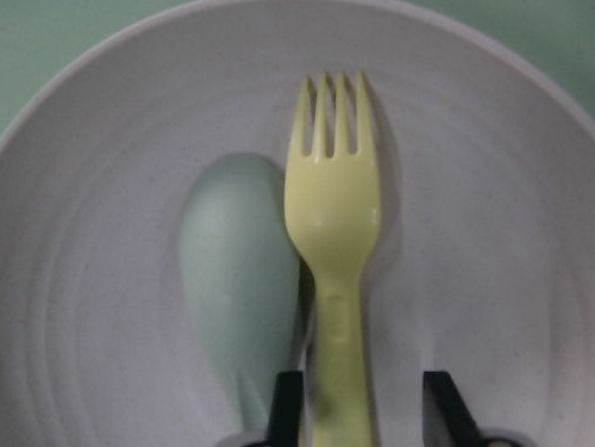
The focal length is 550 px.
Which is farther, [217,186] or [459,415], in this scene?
[217,186]

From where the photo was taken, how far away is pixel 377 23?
13.3 centimetres

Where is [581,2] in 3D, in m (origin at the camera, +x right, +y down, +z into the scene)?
(0.078, -0.060, 0.146)

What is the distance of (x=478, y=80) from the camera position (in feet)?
0.440

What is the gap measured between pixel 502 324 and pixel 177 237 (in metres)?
0.097

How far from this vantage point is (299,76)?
152 millimetres

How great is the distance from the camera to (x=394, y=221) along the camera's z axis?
156mm

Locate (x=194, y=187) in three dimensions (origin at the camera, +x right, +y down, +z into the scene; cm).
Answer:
(-3.0, -1.0, 16.1)

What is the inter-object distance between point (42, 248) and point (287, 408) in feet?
0.291

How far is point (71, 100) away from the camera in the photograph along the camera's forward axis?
0.151 meters

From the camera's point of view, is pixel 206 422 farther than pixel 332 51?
Yes

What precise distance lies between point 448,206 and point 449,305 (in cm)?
2.8

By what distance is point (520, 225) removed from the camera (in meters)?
0.147

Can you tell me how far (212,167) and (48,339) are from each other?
75 millimetres

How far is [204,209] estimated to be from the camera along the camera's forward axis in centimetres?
15.5

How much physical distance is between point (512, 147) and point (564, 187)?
17 millimetres

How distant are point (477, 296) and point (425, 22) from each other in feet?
0.248

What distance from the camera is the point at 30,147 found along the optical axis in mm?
154

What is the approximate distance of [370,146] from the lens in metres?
0.145

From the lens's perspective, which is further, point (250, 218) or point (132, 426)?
point (132, 426)

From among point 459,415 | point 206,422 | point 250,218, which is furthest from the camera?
point 206,422

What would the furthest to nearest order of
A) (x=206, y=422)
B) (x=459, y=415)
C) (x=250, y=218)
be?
(x=206, y=422) → (x=250, y=218) → (x=459, y=415)

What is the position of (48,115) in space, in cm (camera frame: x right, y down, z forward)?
(-6.7, -2.9, 15.0)
